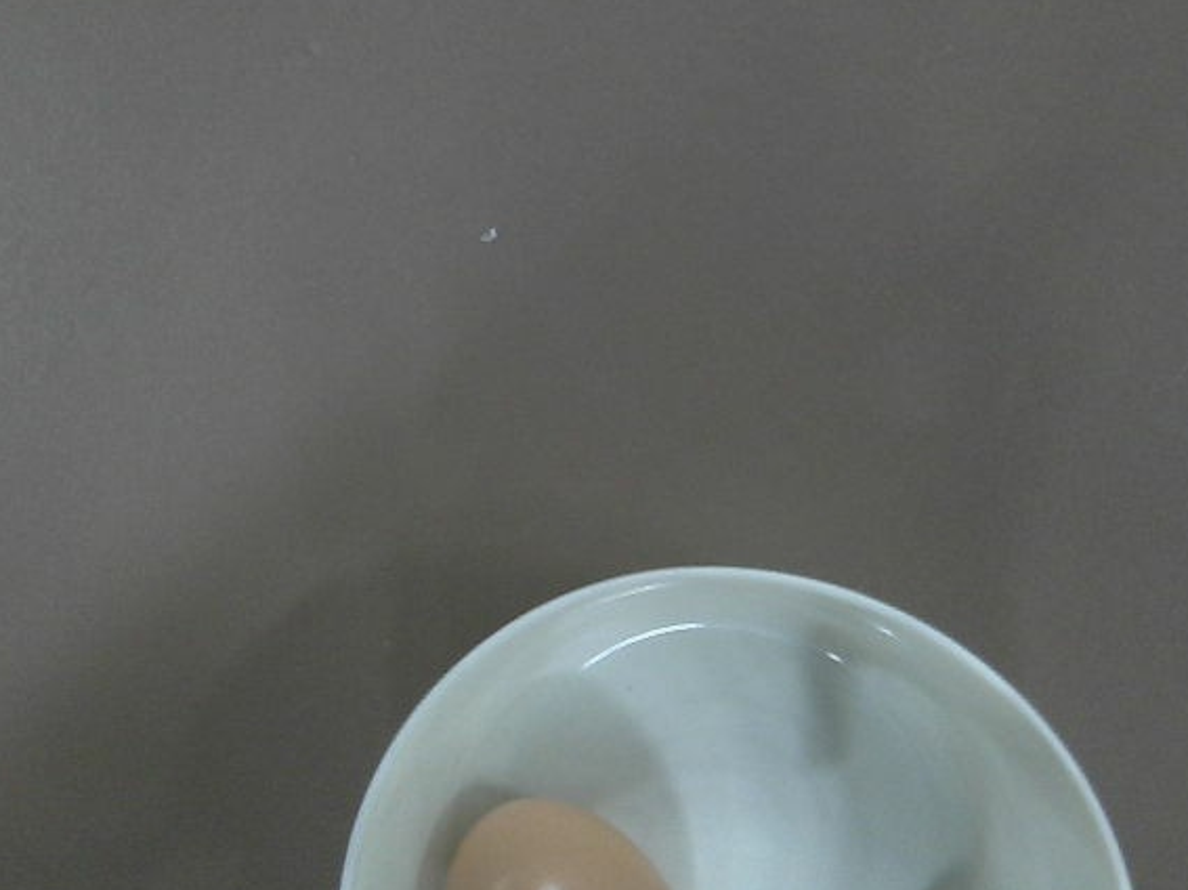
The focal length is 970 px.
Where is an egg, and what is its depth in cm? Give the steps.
Position in the image: (542, 874)
Endpoints: (448, 873), (658, 873)
Size in pixels = 658 - 448 = 210 px
Physical size ≈ 3.6 cm
Distance from the camera = focal length * physical size / size in pixels = 970 * 3.6 / 210 = 16.6 cm
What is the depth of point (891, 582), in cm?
18.6
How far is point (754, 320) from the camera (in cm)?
18.8
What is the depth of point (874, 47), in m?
0.18
